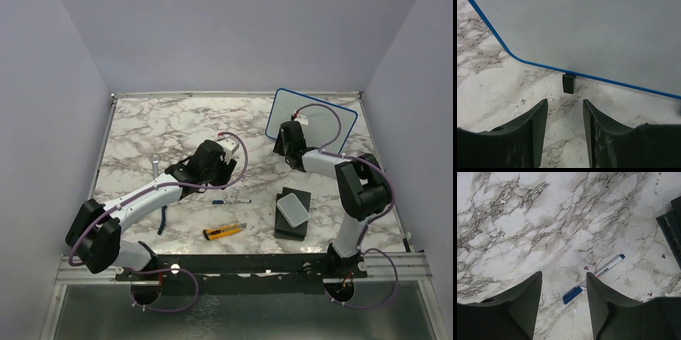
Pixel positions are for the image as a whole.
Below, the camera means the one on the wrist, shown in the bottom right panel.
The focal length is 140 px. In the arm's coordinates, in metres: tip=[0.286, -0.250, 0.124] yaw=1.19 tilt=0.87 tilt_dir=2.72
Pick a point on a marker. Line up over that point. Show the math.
Marker: at (608, 266)
Going straight down, the gripper lands at: (564, 267)
Gap right in the image ≈ 0.084 m
Gap up in the image ≈ 0.001 m
Image right, in the arm's axes = (cos(yaw), sin(yaw)) = (cos(1.19), sin(1.19)) = (0.372, 0.928)
Image up, in the arm's axes = (-sin(yaw), cos(yaw)) = (-0.928, 0.372)
Move = gap right · image right + gap up · image up = 0.084 · (0.372, 0.928) + 0.001 · (-0.928, 0.372) = (0.030, 0.078) m
Goal = tip + move = (0.286, -0.250) + (0.030, 0.078) = (0.316, -0.172) m
Distance to move = √(0.030² + 0.078²) = 0.084 m
Lined up before the move (within 0.02 m)? 0.084 ≥ 0.02, so no
